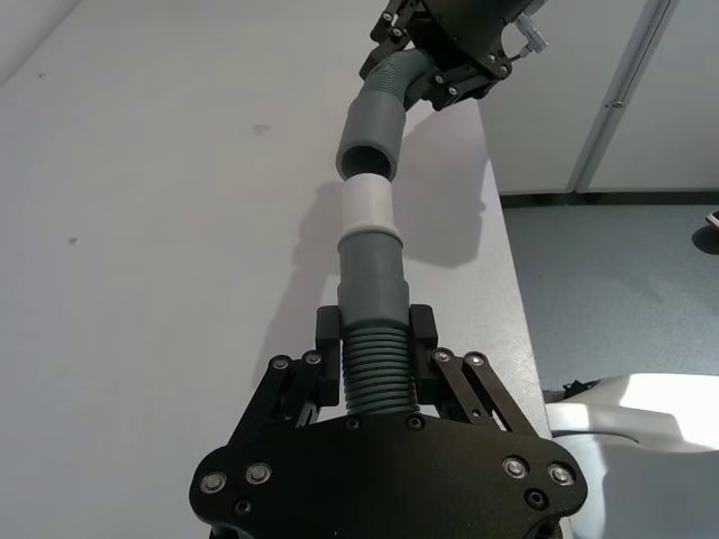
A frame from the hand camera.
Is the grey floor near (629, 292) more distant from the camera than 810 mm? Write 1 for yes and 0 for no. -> 1
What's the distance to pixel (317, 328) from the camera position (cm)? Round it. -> 16 cm
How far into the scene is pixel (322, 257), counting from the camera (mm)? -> 310 mm
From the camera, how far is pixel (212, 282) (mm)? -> 287 mm
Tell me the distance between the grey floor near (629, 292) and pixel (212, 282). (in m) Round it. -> 1.14 m
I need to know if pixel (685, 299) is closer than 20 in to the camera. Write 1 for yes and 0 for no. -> 0
